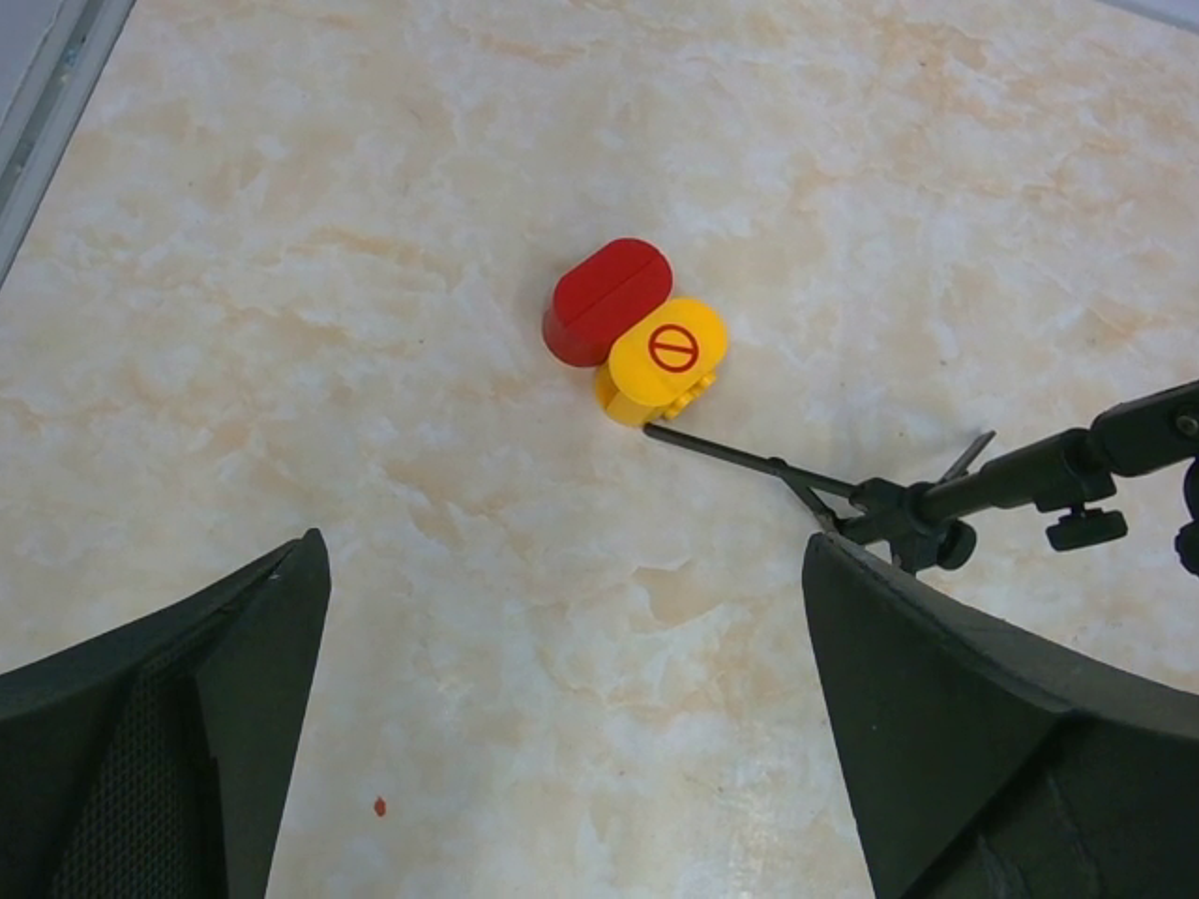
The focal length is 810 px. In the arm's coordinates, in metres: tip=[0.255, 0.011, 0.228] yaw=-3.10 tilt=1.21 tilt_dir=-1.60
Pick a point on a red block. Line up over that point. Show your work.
Red block: at (613, 289)
Spot straight below the gripper: (473, 653)
Offset right in the picture ≈ 0.055 m
Offset up in the picture ≈ 0.162 m
Picture right, in the arm's axes = (cos(yaw), sin(yaw)) = (cos(-3.10), sin(-3.10)) = (-0.999, -0.042)
Picture up, in the arm's axes = (-sin(yaw), cos(yaw)) = (0.042, -0.999)
Move = offset right · picture right + offset up · picture up = 0.055 · (-0.999, -0.042) + 0.162 · (0.042, -0.999) = (-0.048, -0.164) m
Target = tip + move = (0.255, 0.011) + (-0.048, -0.164) = (0.207, -0.153) m
Length of the move = √((-0.048)² + (-0.164)²) = 0.171 m
Lined up before moving (within 0.02 m)? 0.171 ≥ 0.02, so no
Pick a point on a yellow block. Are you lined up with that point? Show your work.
Yellow block: at (658, 373)
Spot straight below the gripper: (473, 653)
Offset right in the picture ≈ 0.076 m
Offset up in the picture ≈ 0.123 m
Picture right, in the arm's axes = (cos(yaw), sin(yaw)) = (cos(-3.10), sin(-3.10)) = (-0.999, -0.042)
Picture up, in the arm's axes = (-sin(yaw), cos(yaw)) = (0.042, -0.999)
Move = offset right · picture right + offset up · picture up = 0.076 · (-0.999, -0.042) + 0.123 · (0.042, -0.999) = (-0.071, -0.126) m
Target = tip + move = (0.255, 0.011) + (-0.071, -0.126) = (0.184, -0.115) m
Length of the move = √((-0.071)² + (-0.126)²) = 0.145 m
Lined up (within 0.02 m)? 0.145 ≥ 0.02, so no
